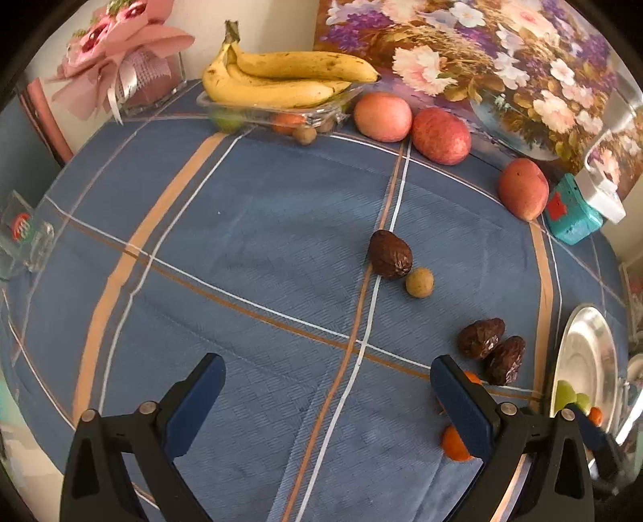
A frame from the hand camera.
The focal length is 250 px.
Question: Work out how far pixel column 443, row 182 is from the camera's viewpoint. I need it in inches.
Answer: 9.7 inches

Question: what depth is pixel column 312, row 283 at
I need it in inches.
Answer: 7.6 inches

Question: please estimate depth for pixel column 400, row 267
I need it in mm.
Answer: 180 millimetres

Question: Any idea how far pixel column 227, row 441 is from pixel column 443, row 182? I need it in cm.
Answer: 32.9 centimetres

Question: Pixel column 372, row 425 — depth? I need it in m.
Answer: 0.157 metres

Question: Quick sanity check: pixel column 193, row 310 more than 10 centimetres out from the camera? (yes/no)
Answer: yes

